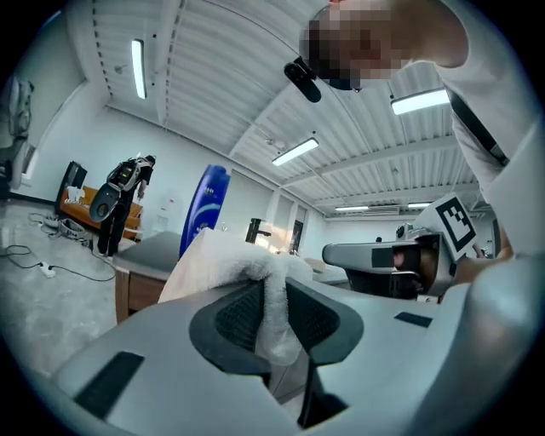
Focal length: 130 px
estimated depth of the spot at (211, 120) ... 230 cm
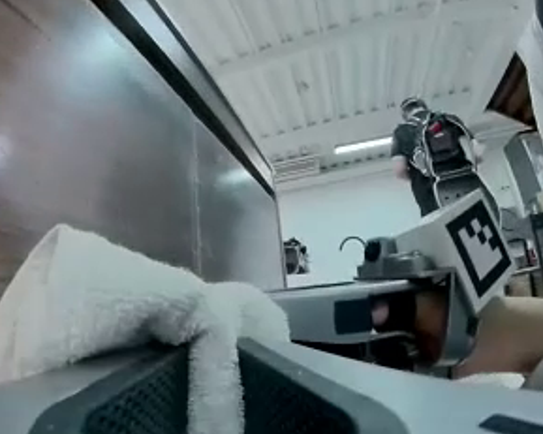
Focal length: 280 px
estimated depth of the spot at (397, 93) ... 426 cm
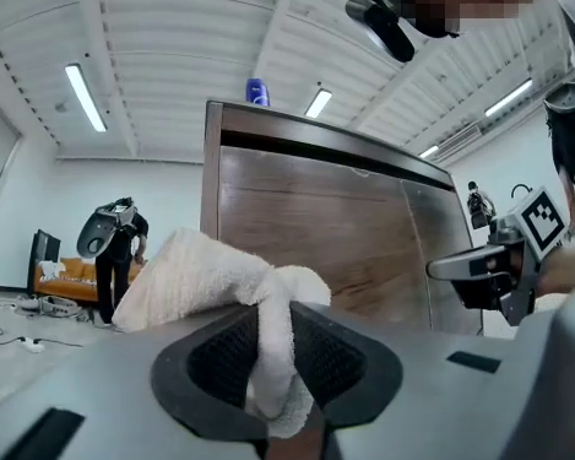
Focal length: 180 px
estimated depth of the spot at (233, 188) ... 21 cm
